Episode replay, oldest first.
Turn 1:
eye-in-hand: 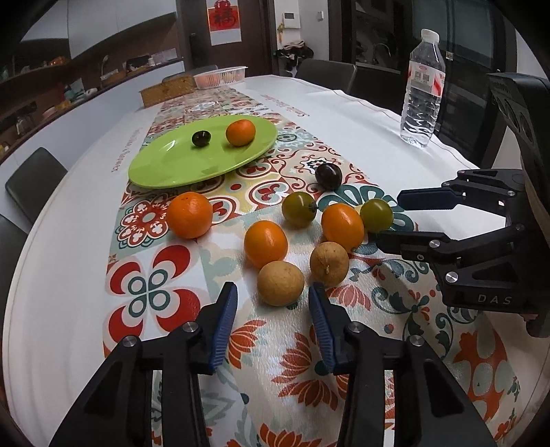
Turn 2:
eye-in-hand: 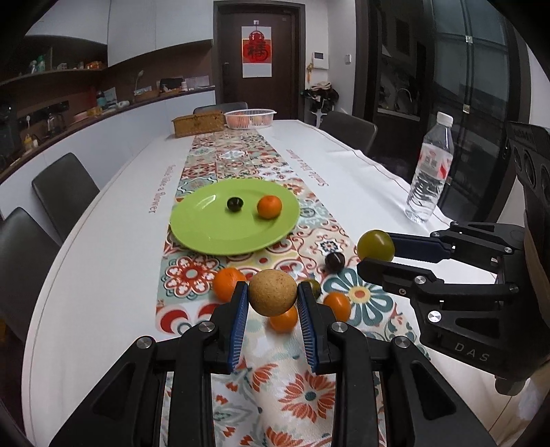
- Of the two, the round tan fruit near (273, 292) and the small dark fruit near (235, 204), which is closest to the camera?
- the round tan fruit
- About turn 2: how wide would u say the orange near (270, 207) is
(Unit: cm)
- about 4.0 centimetres
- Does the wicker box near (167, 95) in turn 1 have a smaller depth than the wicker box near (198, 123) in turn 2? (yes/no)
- yes
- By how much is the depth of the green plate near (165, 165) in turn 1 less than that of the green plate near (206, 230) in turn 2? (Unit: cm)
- 7.1 centimetres
